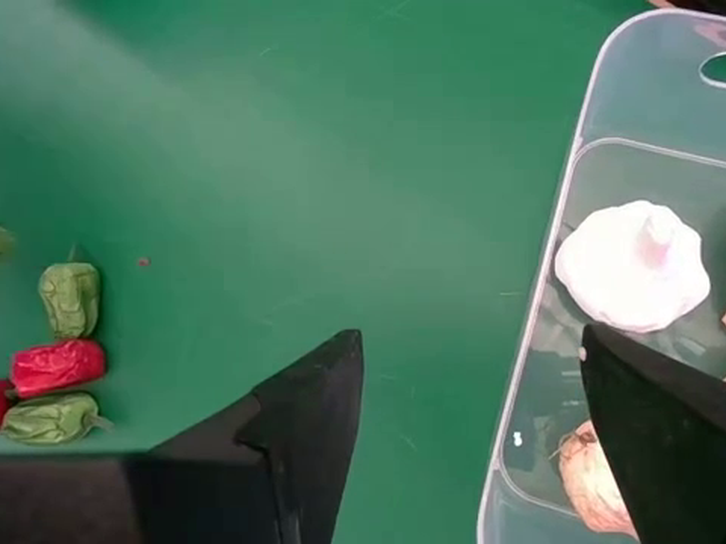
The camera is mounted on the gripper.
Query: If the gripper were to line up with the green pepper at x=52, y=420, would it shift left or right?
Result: left
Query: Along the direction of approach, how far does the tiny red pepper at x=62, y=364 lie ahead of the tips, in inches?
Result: ~3.8in
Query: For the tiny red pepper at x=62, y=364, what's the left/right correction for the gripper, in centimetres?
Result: left 17.3cm
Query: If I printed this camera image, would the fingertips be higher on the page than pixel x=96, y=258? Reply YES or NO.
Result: NO
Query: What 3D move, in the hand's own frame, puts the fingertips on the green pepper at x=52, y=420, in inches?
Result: left 6.9in / down 3.4in / forward 3.3in
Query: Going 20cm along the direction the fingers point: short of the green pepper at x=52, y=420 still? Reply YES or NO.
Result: NO
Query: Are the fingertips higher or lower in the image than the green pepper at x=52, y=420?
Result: higher
